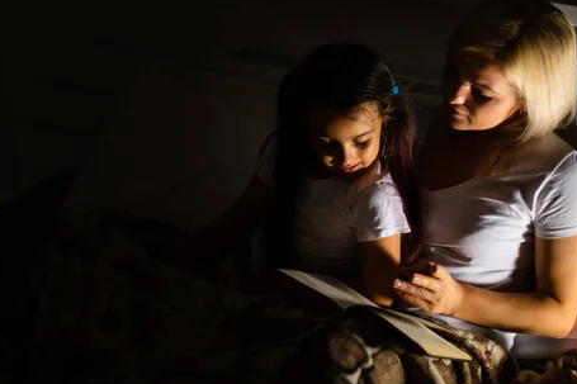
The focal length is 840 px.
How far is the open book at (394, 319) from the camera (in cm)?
116.9
